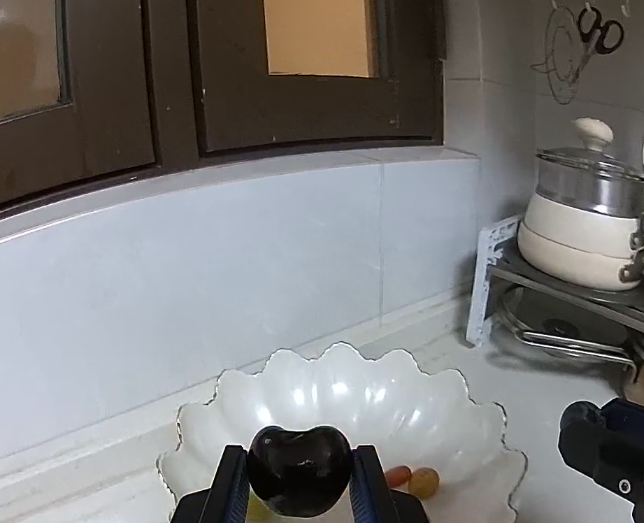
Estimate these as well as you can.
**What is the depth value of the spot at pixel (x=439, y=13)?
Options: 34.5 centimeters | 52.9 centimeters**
52.9 centimeters

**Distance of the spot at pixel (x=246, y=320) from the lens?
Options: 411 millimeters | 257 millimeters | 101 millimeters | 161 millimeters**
411 millimeters

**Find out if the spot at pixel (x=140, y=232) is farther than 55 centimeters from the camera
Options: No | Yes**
No

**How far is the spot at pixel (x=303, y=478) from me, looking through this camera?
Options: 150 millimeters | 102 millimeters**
102 millimeters

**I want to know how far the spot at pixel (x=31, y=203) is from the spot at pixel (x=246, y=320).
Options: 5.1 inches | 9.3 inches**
9.3 inches

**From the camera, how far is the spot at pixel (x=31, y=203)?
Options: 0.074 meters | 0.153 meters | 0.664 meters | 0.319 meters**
0.319 meters

